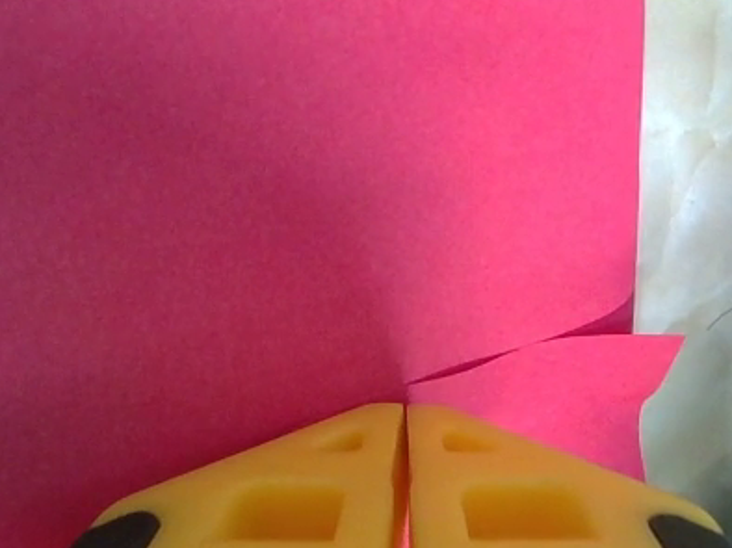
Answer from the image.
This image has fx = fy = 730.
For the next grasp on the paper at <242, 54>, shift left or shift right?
Pretty sure it's left.
